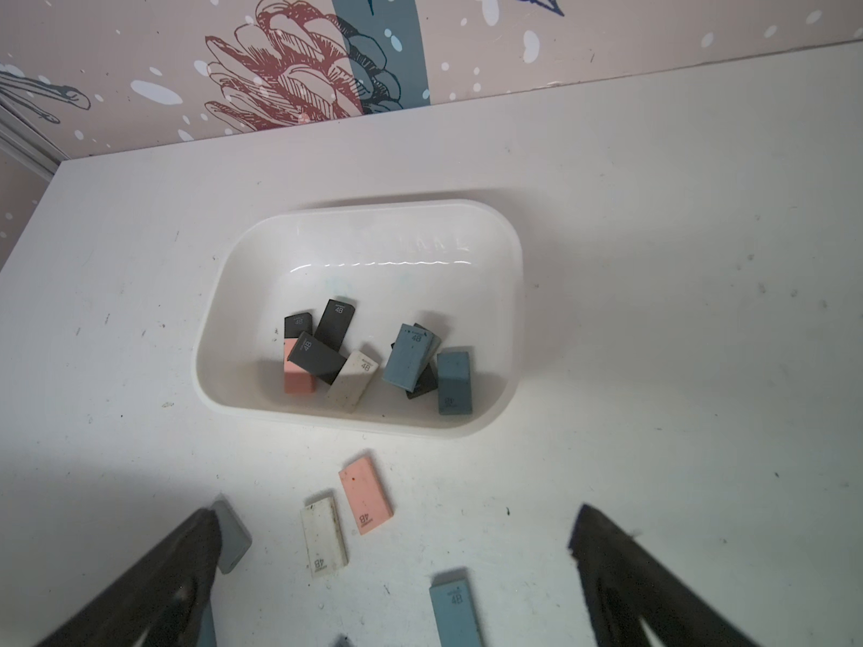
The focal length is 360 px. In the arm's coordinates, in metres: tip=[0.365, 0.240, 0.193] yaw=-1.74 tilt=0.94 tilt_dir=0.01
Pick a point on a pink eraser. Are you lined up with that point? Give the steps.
Pink eraser: at (366, 496)
Spot straight below the gripper: (457, 516)
Gap right in the image ≈ -0.064 m
Gap up in the image ≈ 0.011 m
Image right, in the arm's axes = (cos(yaw), sin(yaw)) = (cos(-1.74), sin(-1.74)) = (-0.168, -0.986)
Image up, in the arm's axes = (-sin(yaw), cos(yaw)) = (0.986, -0.168)
Move = gap right × image right + gap up × image up = -0.064 × (-0.168, -0.986) + 0.011 × (0.986, -0.168) = (0.022, 0.061) m
New position = tip + move = (0.365, 0.240) + (0.022, 0.061) = (0.387, 0.301) m
Length of the move = √(0.022² + 0.061²) = 0.065 m
Lined up (within 0.02 m)? 0.065 ≥ 0.02, so no
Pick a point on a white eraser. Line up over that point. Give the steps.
White eraser: at (324, 533)
Spot straight below the gripper: (457, 516)
Gap right in the image ≈ -0.095 m
Gap up in the image ≈ -0.011 m
Image right, in the arm's axes = (cos(yaw), sin(yaw)) = (cos(-1.74), sin(-1.74)) = (-0.168, -0.986)
Image up, in the arm's axes = (-sin(yaw), cos(yaw)) = (0.986, -0.168)
Move = gap right × image right + gap up × image up = -0.095 × (-0.168, -0.986) + (-0.011) × (0.986, -0.168) = (0.005, 0.096) m
New position = tip + move = (0.365, 0.240) + (0.005, 0.096) = (0.370, 0.336) m
Length of the move = √(0.005² + 0.096²) = 0.096 m
Lined up already (within 0.02 m)? 0.096 ≥ 0.02, so no
